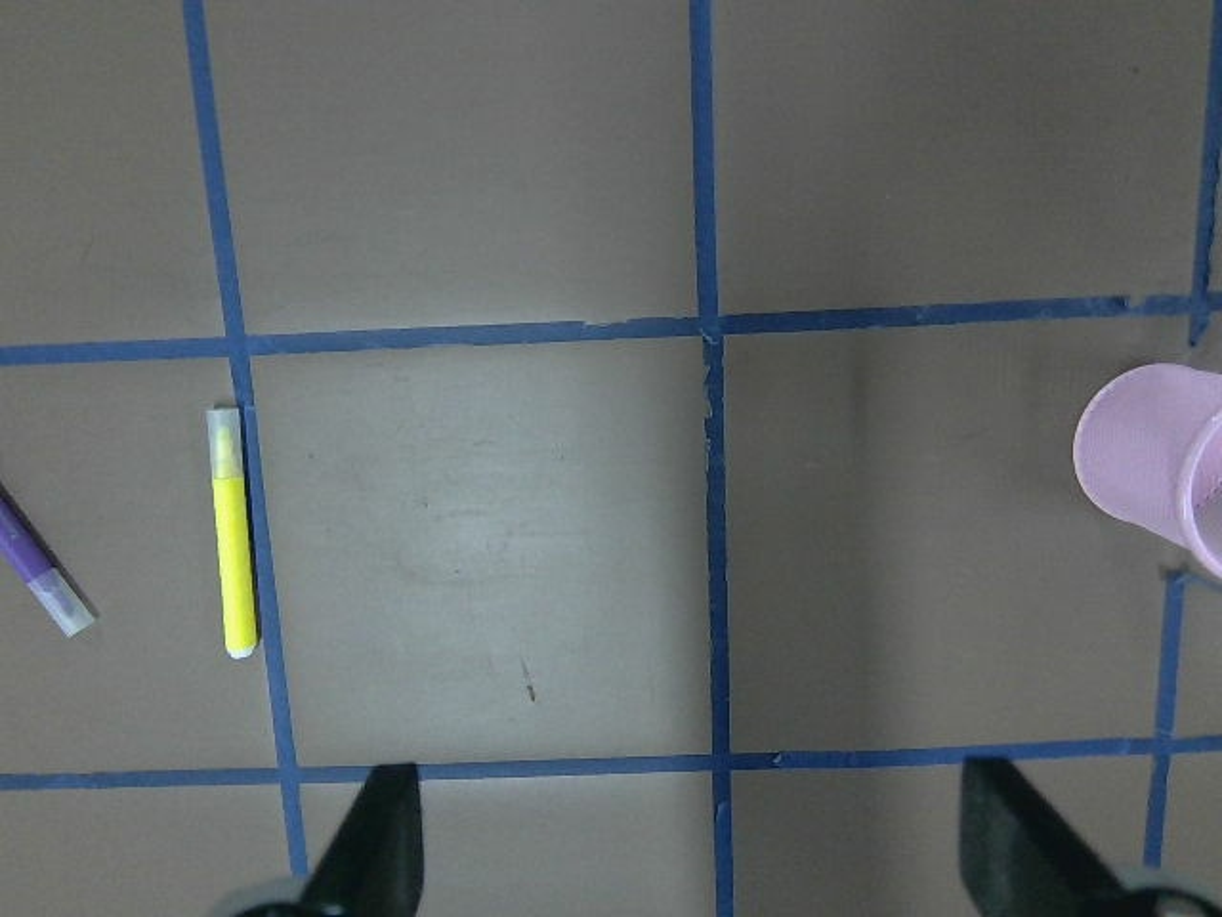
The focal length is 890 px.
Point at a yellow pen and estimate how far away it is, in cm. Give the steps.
Position in the image: (239, 621)
Endpoints: (222, 408), (242, 658)
Apparent size = √((242 − 222)² + (658 − 408)²) = 251 px
Real size ≈ 13.3 cm
Depth = focal length × real size ÷ apparent size = 890 × 13.3 ÷ 251 = 47.2 cm
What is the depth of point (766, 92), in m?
0.425
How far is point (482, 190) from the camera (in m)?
0.435
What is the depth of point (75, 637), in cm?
48.4
